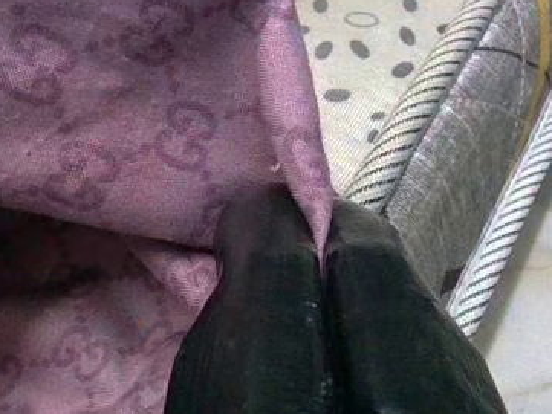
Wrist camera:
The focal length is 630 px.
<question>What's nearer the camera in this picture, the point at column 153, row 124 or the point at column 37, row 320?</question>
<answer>The point at column 153, row 124</answer>
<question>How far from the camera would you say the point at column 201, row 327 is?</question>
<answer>0.067 meters</answer>
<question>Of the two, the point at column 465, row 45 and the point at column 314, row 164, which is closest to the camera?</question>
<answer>The point at column 314, row 164</answer>
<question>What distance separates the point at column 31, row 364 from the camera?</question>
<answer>0.110 meters</answer>
